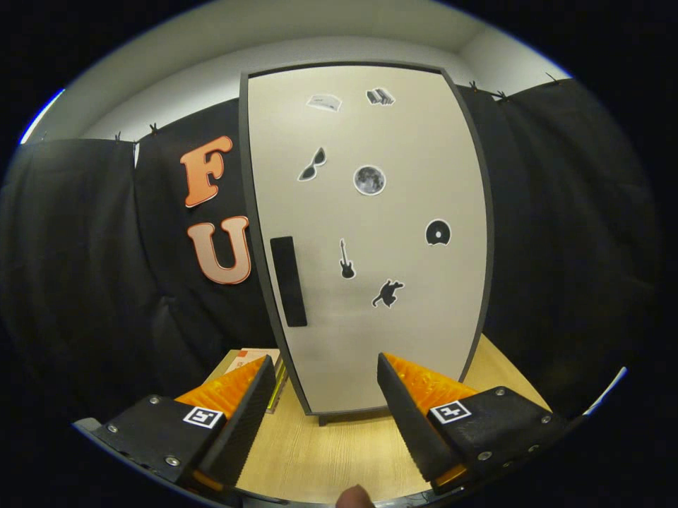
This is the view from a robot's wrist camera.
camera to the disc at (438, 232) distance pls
It's about 287 millimeters away.
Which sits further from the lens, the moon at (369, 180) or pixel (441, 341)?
The farther one is pixel (441, 341).
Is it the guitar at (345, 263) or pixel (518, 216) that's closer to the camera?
That's the guitar at (345, 263).
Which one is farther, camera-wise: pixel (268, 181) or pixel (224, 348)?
I think pixel (224, 348).
